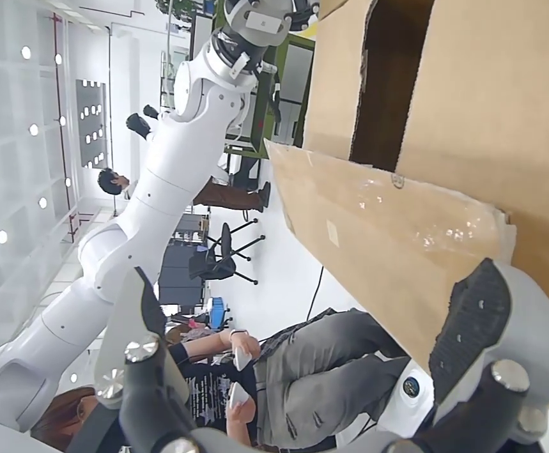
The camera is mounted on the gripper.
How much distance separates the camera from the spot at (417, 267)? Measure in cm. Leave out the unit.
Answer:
15.7
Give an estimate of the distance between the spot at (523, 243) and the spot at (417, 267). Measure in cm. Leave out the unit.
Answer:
5.1
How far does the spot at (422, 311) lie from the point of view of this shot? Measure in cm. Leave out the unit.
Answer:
16.2
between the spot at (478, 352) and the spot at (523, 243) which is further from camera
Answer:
spot at (523, 243)
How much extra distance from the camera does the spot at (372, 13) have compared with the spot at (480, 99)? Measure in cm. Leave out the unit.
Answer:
9.6
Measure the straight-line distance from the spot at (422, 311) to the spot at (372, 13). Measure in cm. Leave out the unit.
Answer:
22.8
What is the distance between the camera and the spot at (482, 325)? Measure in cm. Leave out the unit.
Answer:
7.2
